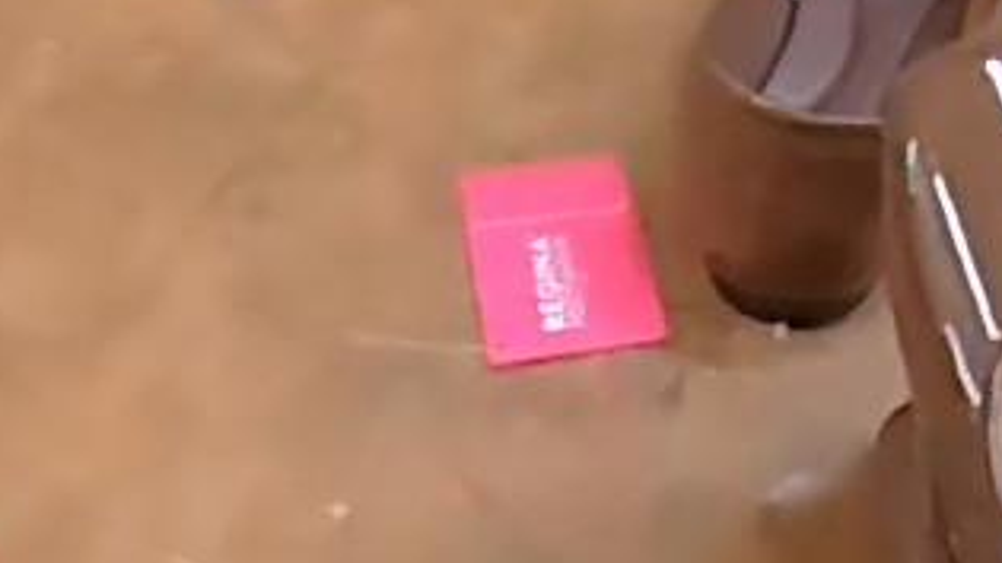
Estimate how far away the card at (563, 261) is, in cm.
53.6
